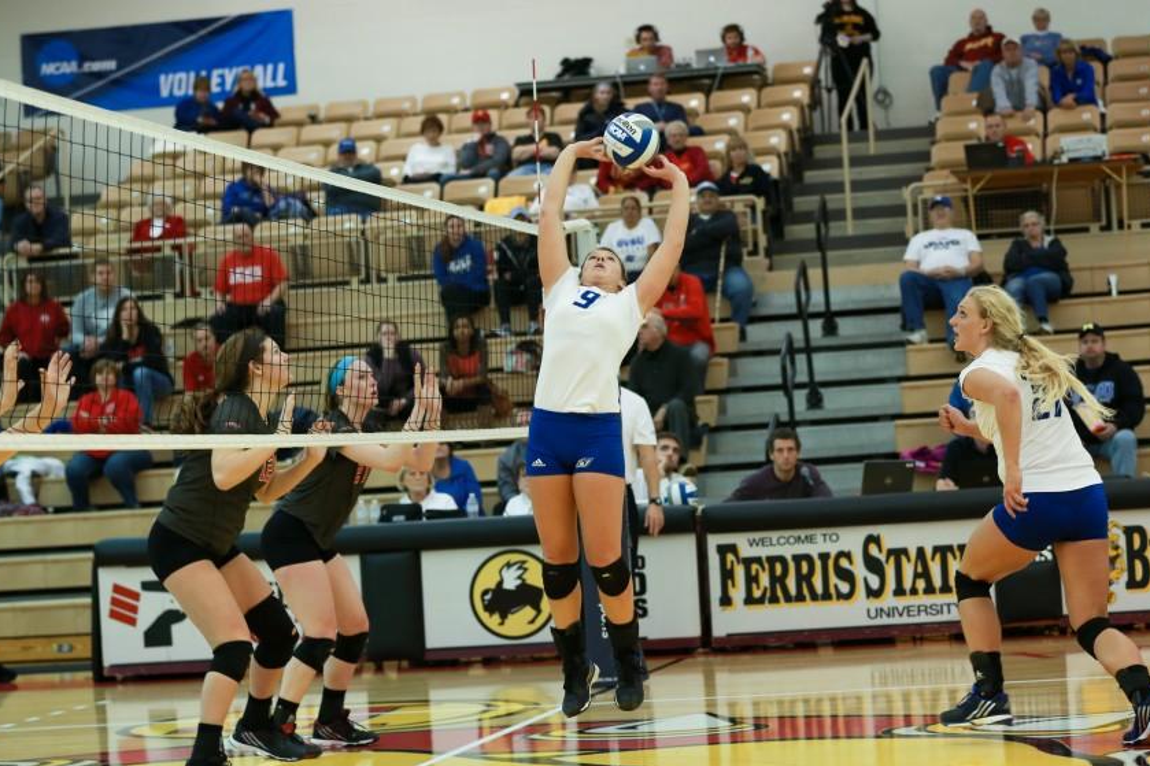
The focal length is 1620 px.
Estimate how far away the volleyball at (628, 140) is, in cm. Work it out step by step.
Endpoints: (630, 111), (630, 170)
Real size: about 24.5 cm
Size in pixels = 170 - 111 = 59 px
Depth = focal length * real size / size in pixels = 1620 * 24.5 / 59 = 672.7 cm
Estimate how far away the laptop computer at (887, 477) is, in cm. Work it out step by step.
Endpoints: (861, 477), (914, 476)
Real size: about 39.0 cm
Size in pixels = sqrt((914 - 861)^2 + (477 - 476)^2) = 53 px
Depth = focal length * real size / size in pixels = 1620 * 39.0 / 53 = 1192.1 cm
